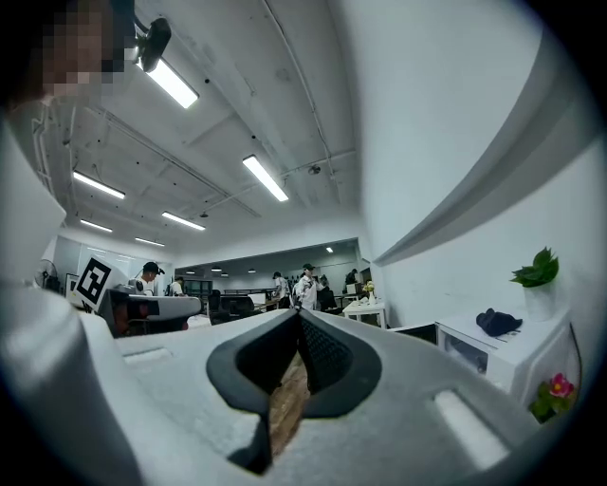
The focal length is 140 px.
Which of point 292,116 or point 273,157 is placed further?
point 273,157

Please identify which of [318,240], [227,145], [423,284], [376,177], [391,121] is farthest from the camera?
[318,240]

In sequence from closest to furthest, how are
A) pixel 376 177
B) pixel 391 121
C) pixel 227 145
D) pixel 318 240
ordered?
1. pixel 391 121
2. pixel 376 177
3. pixel 227 145
4. pixel 318 240

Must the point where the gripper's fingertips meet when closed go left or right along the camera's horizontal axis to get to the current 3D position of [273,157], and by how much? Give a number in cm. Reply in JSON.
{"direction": "left", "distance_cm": 44.1}

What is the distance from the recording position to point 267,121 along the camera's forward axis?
1604 mm

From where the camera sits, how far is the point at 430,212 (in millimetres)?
592

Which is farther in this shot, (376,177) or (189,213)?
(189,213)

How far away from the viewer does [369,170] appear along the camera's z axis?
1.572 meters

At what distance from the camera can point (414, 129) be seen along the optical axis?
491 millimetres

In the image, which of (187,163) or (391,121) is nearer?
(391,121)

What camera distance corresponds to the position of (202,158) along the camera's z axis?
2110mm

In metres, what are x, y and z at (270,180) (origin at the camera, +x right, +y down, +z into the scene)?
(-0.495, -0.978, 2.157)

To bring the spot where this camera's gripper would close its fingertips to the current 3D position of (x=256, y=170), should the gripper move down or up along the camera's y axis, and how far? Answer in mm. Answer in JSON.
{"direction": "up", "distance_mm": 1087}

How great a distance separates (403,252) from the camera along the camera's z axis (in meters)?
1.443

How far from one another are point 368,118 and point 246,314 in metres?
2.132

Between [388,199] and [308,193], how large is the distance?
233.1 centimetres

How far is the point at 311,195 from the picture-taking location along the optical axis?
339.9 cm

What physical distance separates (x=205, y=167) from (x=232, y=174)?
573 mm

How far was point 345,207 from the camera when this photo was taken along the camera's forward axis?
352.6 centimetres

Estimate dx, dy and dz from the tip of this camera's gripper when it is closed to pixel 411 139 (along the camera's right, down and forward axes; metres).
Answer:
(0.591, -0.605, 0.452)

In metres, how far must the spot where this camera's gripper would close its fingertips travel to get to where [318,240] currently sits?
3.498

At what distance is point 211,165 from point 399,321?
4243 mm

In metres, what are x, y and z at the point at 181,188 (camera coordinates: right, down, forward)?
(-3.031, -1.357, 2.872)

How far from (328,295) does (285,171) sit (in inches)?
124.47

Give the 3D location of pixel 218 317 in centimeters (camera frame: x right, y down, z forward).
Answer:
(-80.8, 73.2, 118.9)

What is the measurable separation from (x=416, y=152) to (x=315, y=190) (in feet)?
9.122

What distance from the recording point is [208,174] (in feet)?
8.253
